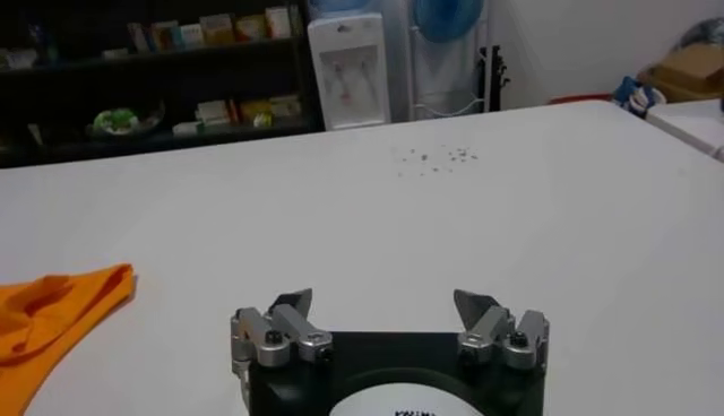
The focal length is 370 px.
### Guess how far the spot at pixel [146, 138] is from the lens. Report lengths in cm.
185.0 cm, roughly.

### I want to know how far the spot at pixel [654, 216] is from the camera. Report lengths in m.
0.365 m or so.

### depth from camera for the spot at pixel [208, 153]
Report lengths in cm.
Approximately 66.6 cm.

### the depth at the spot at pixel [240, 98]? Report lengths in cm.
Somewhere near 195.9 cm.

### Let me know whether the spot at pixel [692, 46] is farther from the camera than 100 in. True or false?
False.

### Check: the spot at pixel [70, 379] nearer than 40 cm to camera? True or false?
True.

